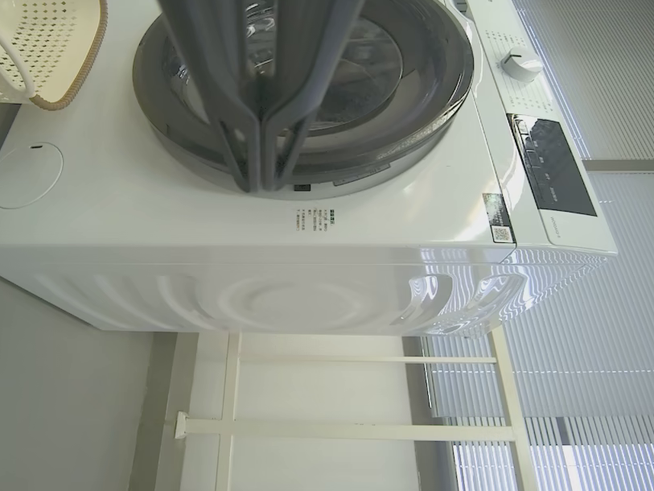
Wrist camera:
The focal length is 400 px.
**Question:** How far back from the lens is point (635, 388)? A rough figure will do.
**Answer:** Around 117 cm.

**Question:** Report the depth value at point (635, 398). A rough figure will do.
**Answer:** Roughly 115 cm.

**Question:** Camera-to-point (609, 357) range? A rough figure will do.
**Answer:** Looks like 120 cm.

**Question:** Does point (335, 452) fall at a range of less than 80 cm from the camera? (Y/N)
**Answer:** N

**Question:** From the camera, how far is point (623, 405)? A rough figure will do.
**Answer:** 115 cm, roughly.

